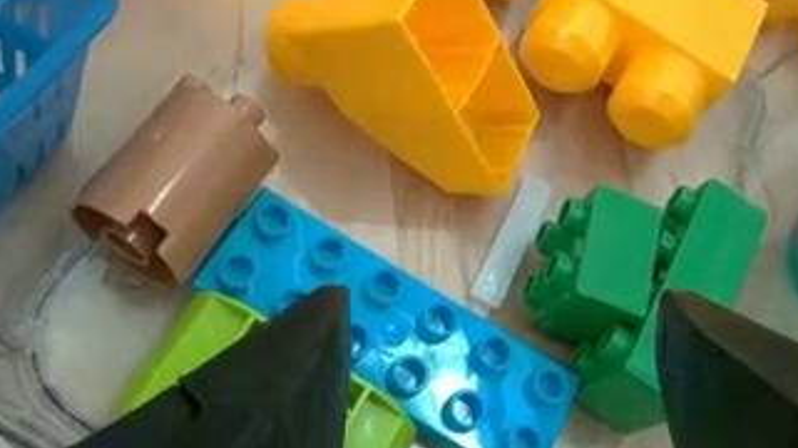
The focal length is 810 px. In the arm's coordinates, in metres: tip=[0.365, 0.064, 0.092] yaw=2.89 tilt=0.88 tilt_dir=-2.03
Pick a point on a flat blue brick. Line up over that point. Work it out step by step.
Flat blue brick: at (384, 342)
Where the gripper would land: (383, 441)
Offset right in the picture ≈ 0.001 m
Offset up in the picture ≈ 0.025 m
Picture right, in the arm's axes = (cos(yaw), sin(yaw)) = (cos(2.89), sin(2.89)) = (-0.969, 0.249)
Picture up, in the arm's axes = (-sin(yaw), cos(yaw)) = (-0.249, -0.969)
Move = offset right × picture right + offset up × picture up = 0.001 × (-0.969, 0.249) + 0.025 × (-0.249, -0.969) = (-0.007, -0.024) m
Target = tip + move = (0.365, 0.064) + (-0.007, -0.024) = (0.358, 0.040) m
Length of the move = √((-0.007)² + (-0.024)²) = 0.025 m
Already lined up (within 0.02 m)? 0.025 ≥ 0.02, so no
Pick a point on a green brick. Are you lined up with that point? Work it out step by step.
Green brick: at (630, 280)
Where the gripper would land: (383, 441)
Offset right in the picture ≈ 0.059 m
Offset up in the picture ≈ 0.040 m
Picture right, in the arm's axes = (cos(yaw), sin(yaw)) = (cos(2.89), sin(2.89)) = (-0.969, 0.249)
Picture up, in the arm's axes = (-sin(yaw), cos(yaw)) = (-0.249, -0.969)
Move = offset right × picture right + offset up × picture up = 0.059 × (-0.969, 0.249) + 0.040 × (-0.249, -0.969) = (-0.067, -0.024) m
Target = tip + move = (0.365, 0.064) + (-0.067, -0.024) = (0.298, 0.040) m
Length of the move = √((-0.067)² + (-0.024)²) = 0.071 m
Lined up (within 0.02 m)? 0.071 ≥ 0.02, so no
